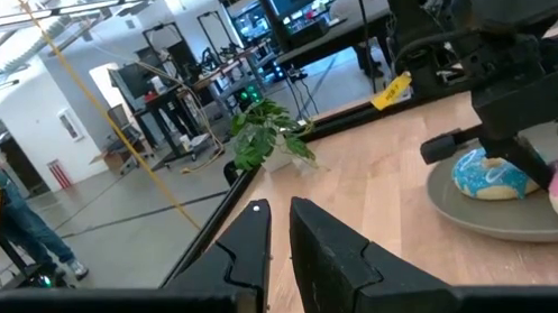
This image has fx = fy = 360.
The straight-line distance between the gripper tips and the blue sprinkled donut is 0.35 metres.
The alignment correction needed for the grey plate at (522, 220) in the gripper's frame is 0.24 metres to the right and 0.12 metres down.
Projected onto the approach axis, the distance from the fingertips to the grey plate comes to 0.18 metres.
